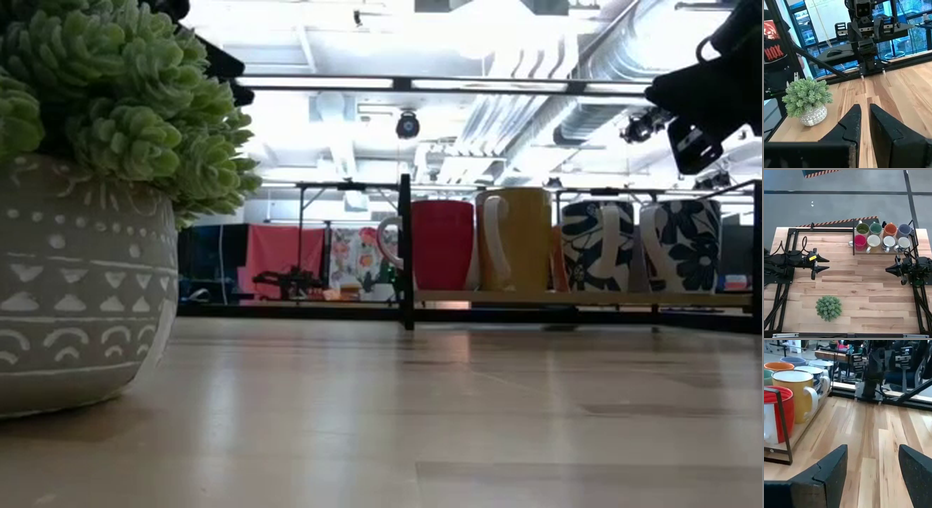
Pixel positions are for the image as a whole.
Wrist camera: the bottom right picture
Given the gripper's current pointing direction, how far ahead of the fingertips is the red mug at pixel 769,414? 0.165m
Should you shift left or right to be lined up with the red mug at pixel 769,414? Left
